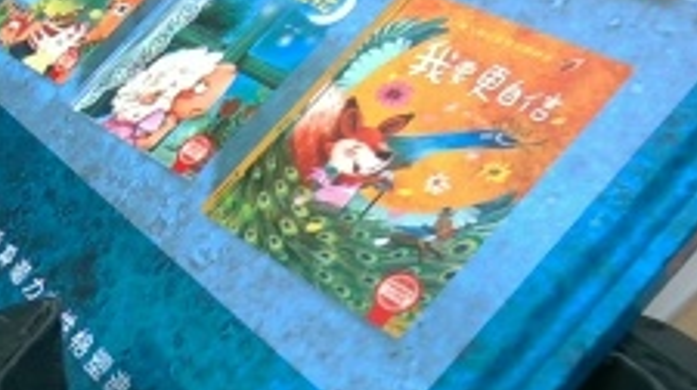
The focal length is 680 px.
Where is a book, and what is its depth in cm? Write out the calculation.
Position in the image: (373, 193)
Endpoints: (300, 275), (519, 26)
Size in the image = √((519 − 300)² + (275 − 26)²) = 332 px
Real size ≈ 4.5 cm
Distance from the camera = focal length × real size ÷ size in the image = 680 × 4.5 ÷ 332 = 9.2 cm
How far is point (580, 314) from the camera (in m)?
0.07
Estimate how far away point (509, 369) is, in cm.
7.4
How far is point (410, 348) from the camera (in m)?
0.08
